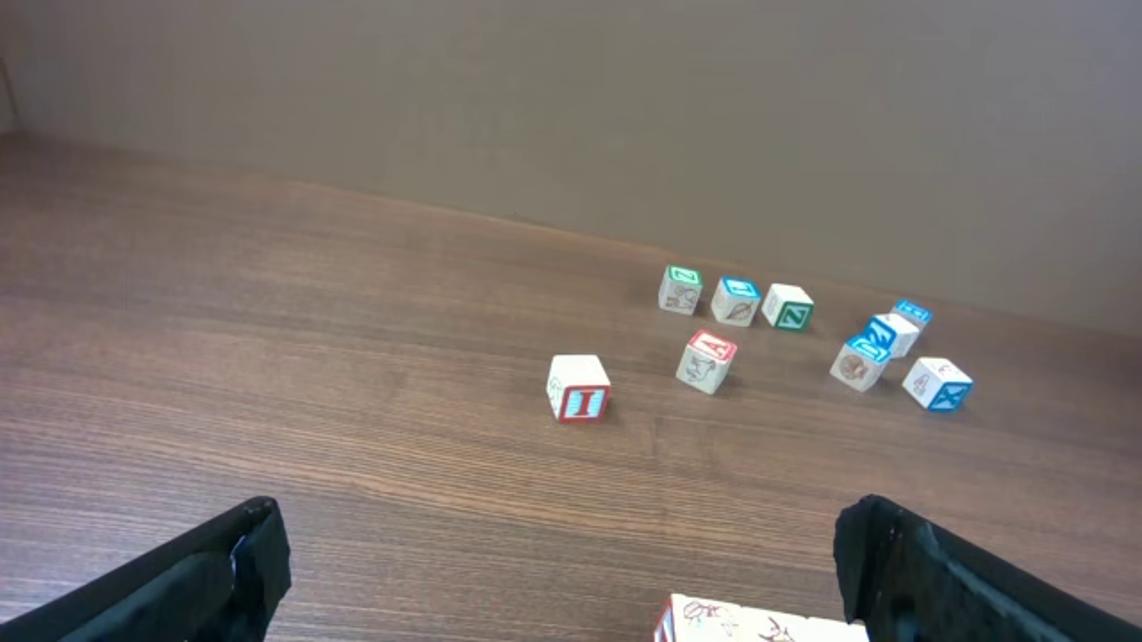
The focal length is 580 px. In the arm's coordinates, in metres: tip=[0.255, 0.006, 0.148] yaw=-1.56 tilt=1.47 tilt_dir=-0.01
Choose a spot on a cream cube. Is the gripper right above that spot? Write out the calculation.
Cream cube: at (707, 357)
Going straight down, the gripper lands: below the picture
Error right in the picture ≈ 0.123 m
Error up in the picture ≈ 0.270 m
Picture right, in the arm's axes = (cos(yaw), sin(yaw)) = (cos(-1.56), sin(-1.56)) = (0.011, -1.000)
Picture up, in the arm's axes = (-sin(yaw), cos(yaw)) = (1.000, 0.011)
Move = error right * picture right + error up * picture up = 0.123 * (0.011, -1.000) + 0.270 * (1.000, 0.011) = (0.271, -0.120) m
New position = tip + move = (0.255, 0.006) + (0.271, -0.120) = (0.526, -0.114) m
Distance to move = sqrt(0.271^2 + (-0.120)^2) = 0.296 m
Lined up (within 0.02 m)? 0.296 >= 0.02, so no
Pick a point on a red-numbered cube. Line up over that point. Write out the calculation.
Red-numbered cube: at (577, 380)
Going straight down, the gripper lands: below the picture
Error right in the picture ≈ 0.028 m
Error up in the picture ≈ 0.217 m
Picture right, in the arm's axes = (cos(yaw), sin(yaw)) = (cos(-1.56), sin(-1.56)) = (0.011, -1.000)
Picture up, in the arm's axes = (-sin(yaw), cos(yaw)) = (1.000, 0.011)
Move = error right * picture right + error up * picture up = 0.028 * (0.011, -1.000) + 0.217 * (1.000, 0.011) = (0.217, -0.026) m
New position = tip + move = (0.255, 0.006) + (0.217, -0.026) = (0.472, -0.020) m
Distance to move = sqrt(0.217^2 + (-0.026)^2) = 0.219 m
Already lined up (within 0.02 m)? 0.219 >= 0.02, so no
